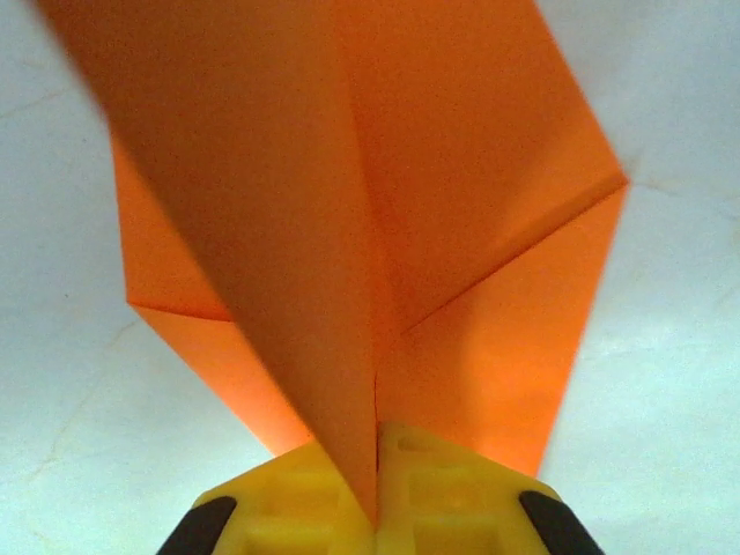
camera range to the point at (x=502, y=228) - 9 centimeters
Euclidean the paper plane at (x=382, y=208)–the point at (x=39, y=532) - 13 centimeters
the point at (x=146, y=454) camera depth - 11 centimeters
